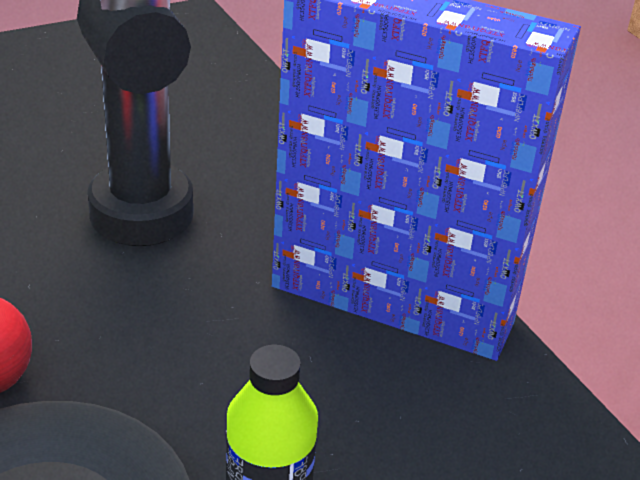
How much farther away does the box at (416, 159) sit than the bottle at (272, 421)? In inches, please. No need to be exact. 6 in
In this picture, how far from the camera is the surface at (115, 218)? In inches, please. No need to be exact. 38 in
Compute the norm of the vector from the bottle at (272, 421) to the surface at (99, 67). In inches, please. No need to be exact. 27 in
